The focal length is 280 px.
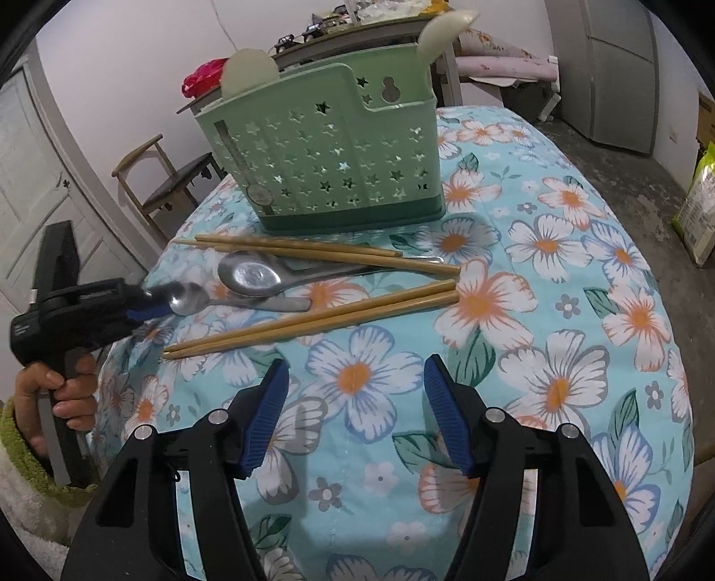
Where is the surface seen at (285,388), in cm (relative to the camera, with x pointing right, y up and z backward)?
(-3.1, -4.2, -11.8)

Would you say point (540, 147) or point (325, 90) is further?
point (540, 147)

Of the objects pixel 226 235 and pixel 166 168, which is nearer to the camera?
pixel 226 235

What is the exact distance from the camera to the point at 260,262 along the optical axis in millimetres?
220

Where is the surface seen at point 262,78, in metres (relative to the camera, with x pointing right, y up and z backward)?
(-0.075, 0.175, -0.162)

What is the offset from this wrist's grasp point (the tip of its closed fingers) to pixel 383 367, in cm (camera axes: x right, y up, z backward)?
(1.5, -0.3, -1.8)

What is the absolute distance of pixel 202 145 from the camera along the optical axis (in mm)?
1471

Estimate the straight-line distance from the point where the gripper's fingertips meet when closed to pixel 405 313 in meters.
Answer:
0.054

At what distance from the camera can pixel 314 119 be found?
0.504 ft

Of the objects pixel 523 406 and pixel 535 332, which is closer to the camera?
pixel 523 406

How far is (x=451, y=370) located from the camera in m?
0.136

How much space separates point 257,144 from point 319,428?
0.196 meters

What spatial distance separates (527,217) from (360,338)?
16.0 cm

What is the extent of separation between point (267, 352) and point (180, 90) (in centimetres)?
206.3

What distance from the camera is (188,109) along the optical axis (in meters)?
1.289

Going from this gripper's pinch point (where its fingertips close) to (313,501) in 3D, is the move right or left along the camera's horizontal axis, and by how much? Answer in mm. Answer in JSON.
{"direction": "left", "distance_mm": 22}

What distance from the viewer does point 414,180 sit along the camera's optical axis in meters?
0.194

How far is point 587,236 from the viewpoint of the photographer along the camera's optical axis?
15.0 centimetres

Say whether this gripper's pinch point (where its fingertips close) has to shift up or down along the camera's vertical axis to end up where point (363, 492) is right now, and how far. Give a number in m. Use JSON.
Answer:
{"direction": "down", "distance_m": 0.058}

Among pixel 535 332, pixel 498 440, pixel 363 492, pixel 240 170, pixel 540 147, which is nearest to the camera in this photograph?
pixel 498 440

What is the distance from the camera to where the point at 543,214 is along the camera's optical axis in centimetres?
17.5

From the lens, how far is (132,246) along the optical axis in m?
1.299

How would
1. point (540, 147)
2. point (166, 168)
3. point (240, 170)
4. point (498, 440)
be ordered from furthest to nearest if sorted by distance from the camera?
point (166, 168), point (540, 147), point (240, 170), point (498, 440)

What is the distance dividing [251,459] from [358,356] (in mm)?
95

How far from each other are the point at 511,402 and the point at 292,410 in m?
0.119

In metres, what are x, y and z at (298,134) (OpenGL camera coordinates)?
(-0.039, 0.111, -0.164)

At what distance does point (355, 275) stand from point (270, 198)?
4.27 inches
